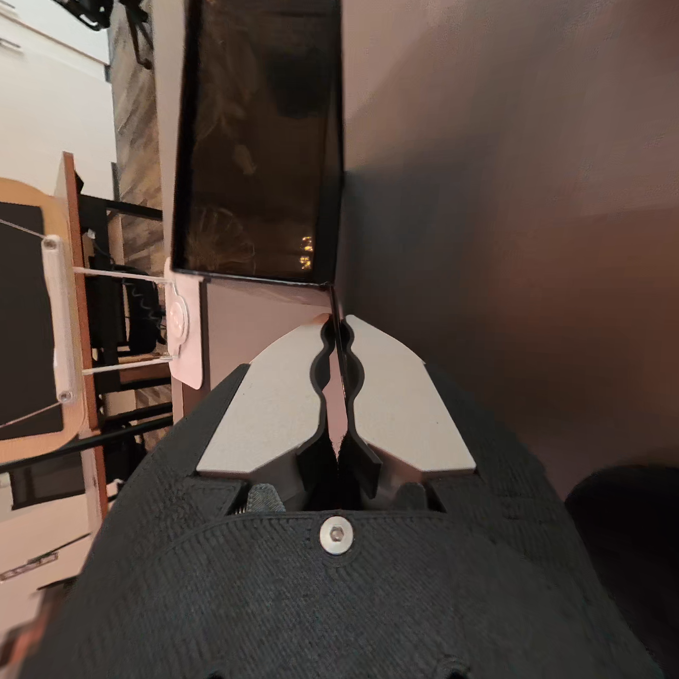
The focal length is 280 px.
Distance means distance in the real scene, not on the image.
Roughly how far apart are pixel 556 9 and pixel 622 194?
0.096 m

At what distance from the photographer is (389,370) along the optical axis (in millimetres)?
92

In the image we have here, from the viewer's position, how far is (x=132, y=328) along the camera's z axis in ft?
5.469

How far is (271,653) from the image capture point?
0.038 meters

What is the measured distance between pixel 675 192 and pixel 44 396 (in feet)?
1.912

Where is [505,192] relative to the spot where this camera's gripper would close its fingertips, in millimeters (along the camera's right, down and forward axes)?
(91, -70, 11)

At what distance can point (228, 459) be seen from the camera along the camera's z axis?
2.59 inches

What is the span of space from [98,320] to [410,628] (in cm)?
185.3

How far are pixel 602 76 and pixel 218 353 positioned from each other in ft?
1.438

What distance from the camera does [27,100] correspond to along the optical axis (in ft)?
10.032

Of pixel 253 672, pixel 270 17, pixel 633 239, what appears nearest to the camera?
pixel 253 672

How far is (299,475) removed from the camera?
0.070m

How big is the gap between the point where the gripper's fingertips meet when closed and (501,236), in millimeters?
103

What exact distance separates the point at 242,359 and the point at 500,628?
36.4 cm

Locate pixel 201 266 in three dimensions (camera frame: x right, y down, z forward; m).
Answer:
(-0.053, -0.028, 0.109)

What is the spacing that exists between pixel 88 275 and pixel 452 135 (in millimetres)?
1821

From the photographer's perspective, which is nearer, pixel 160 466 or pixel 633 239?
pixel 160 466

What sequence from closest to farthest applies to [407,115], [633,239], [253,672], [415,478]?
[253,672] → [415,478] → [633,239] → [407,115]

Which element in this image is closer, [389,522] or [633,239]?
[389,522]

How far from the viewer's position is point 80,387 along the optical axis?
1.266 feet

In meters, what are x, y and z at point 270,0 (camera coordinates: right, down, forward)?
(-0.025, -0.120, 0.101)

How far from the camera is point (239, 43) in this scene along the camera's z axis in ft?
0.333

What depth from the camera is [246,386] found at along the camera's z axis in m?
0.087

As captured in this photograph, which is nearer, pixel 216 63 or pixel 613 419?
pixel 216 63

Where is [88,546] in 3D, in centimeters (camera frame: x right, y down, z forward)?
(-222.4, 183.5, 252.5)

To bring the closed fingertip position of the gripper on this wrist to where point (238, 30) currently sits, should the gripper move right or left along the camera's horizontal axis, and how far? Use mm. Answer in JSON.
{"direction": "left", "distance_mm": 35}

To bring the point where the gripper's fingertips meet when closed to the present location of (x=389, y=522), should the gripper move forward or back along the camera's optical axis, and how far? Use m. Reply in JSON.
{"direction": "back", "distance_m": 0.093}
